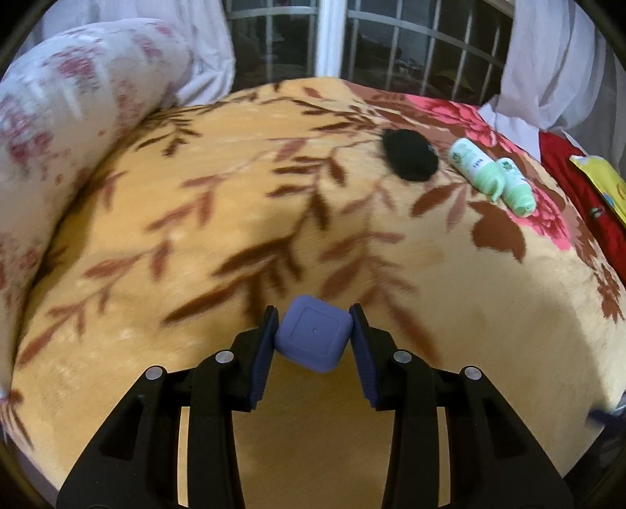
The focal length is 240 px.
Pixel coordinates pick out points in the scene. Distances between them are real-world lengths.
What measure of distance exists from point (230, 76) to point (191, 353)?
532 millimetres

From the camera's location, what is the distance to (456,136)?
1.186ft

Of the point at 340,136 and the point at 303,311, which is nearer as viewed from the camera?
the point at 303,311

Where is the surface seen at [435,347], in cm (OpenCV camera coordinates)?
(7.0, 5.4, 12.1)

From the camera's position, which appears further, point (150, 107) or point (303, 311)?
point (150, 107)

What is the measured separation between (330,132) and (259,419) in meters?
0.327

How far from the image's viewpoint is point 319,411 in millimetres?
96

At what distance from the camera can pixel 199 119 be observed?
1.070 ft

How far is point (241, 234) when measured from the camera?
0.178m

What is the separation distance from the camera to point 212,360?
0.239 ft

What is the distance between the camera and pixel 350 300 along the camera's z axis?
0.497 feet

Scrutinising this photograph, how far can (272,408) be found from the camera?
0.095 meters

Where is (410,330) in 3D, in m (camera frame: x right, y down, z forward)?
(0.057, 0.045, 0.132)

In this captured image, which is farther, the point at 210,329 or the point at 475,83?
the point at 475,83

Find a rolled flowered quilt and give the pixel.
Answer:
[71, 110]

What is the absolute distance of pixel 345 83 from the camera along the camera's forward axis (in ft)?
1.334

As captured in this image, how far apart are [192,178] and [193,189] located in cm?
2.0

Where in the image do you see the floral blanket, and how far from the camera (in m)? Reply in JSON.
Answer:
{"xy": [243, 219], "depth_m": 0.186}

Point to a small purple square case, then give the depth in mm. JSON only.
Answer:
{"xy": [311, 340], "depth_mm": 97}
